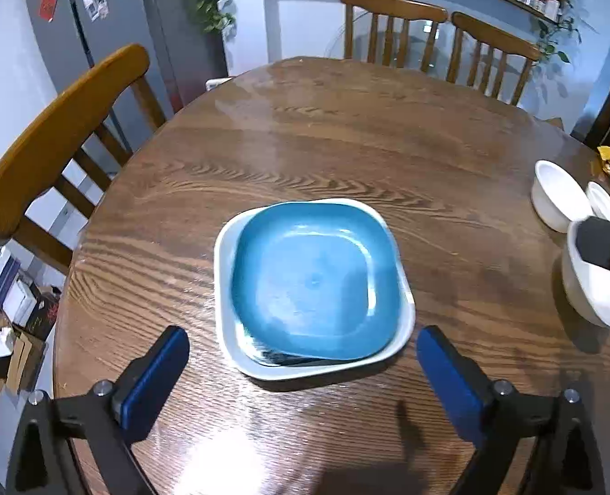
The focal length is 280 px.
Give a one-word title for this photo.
Tableware
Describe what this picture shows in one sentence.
Two dark gripper fingers with blue inner pads reach toward a blue square dish resting on a white one on a round wooden table, with white bowls to the right and wooden chairs around it.
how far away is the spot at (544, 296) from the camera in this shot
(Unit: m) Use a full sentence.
The estimated depth of the spot at (544, 296) from the camera is 0.221m.
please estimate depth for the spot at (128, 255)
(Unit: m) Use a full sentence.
From the look of it, the spot at (128, 255) is 0.253m from the camera.
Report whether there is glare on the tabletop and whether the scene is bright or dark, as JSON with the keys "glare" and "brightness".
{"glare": true, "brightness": "bright"}
